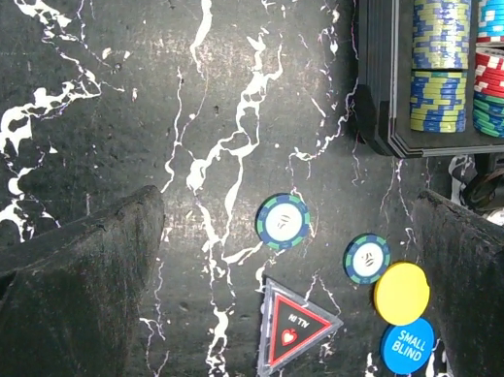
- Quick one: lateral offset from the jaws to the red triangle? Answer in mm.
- 6 millimetres to the left
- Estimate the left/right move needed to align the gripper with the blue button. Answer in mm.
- 98 millimetres to the right
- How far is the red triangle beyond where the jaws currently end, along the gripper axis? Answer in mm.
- About 26 millimetres
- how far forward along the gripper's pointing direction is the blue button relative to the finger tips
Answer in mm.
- About 17 millimetres
